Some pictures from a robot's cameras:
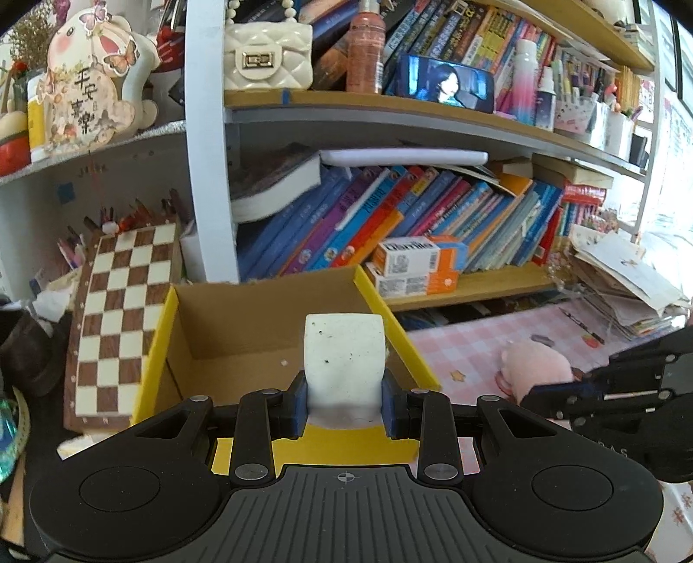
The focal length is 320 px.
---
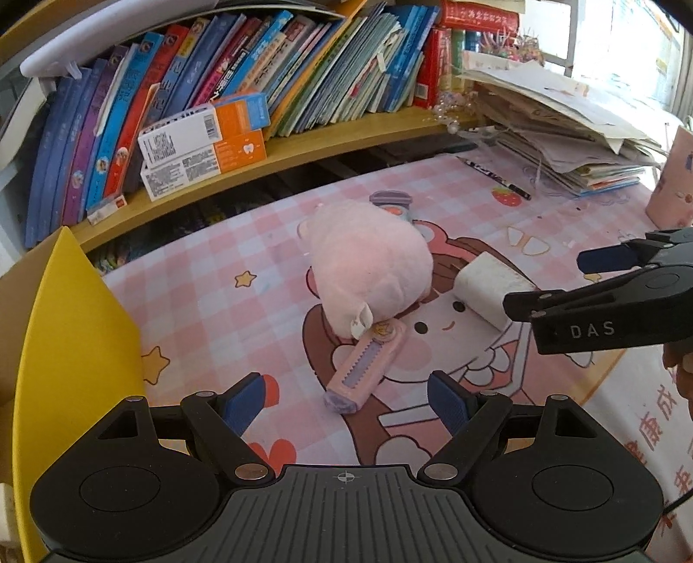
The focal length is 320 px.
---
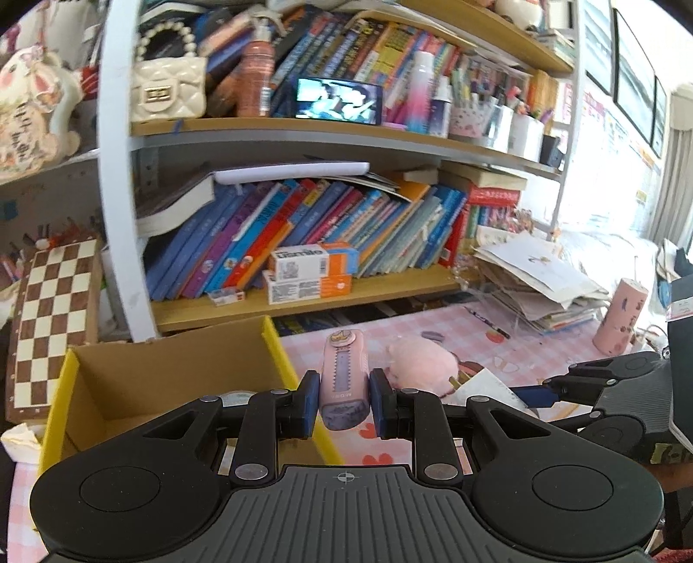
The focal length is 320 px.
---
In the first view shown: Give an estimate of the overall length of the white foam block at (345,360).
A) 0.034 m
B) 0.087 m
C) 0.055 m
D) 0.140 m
C
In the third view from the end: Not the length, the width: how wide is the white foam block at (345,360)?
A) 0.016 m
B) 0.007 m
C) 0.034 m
C
